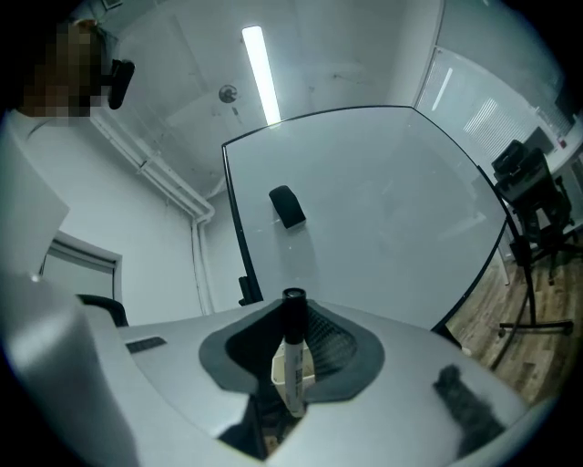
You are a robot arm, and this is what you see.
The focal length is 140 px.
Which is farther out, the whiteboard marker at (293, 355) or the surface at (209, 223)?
The surface at (209, 223)

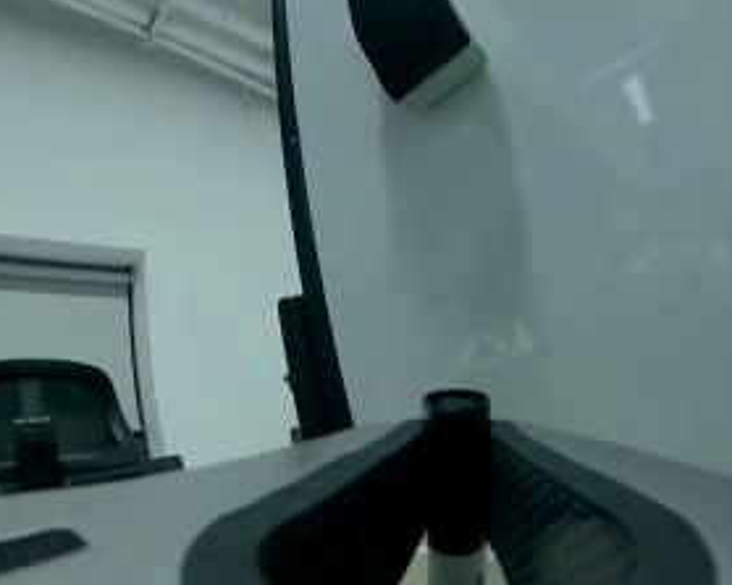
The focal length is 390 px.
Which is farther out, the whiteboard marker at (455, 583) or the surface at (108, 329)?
The surface at (108, 329)

